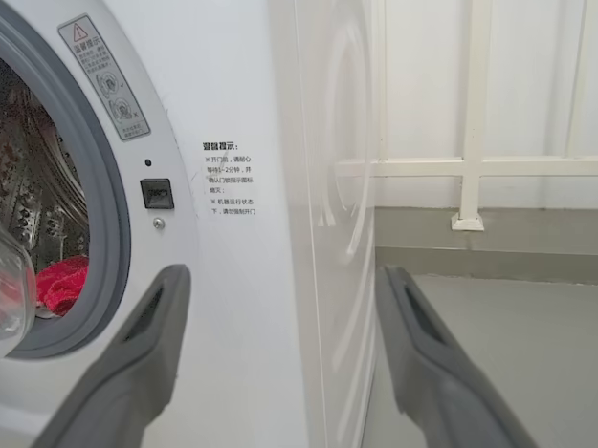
distance from camera to the surface at (277,30): 26.3 cm
camera depth of the surface at (131,17): 26.6 cm
the surface at (131,3) camera depth: 26.3 cm
the surface at (299,435) camera range: 35.5 cm
range offset the surface at (441,134) behind the surface at (18,373): 85.2 cm
range to the surface at (279,302): 31.3 cm
